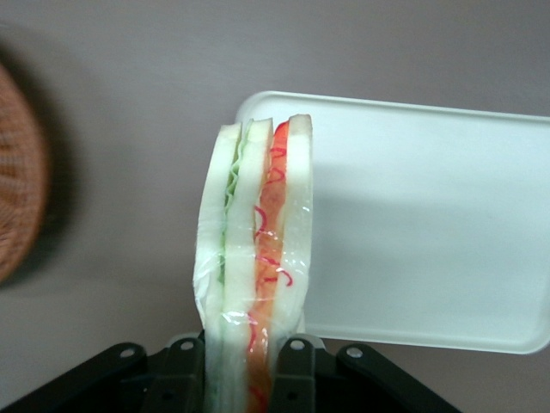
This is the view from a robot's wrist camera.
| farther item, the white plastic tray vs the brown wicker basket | the white plastic tray |
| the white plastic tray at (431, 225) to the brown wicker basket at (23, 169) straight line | 0.41 m |
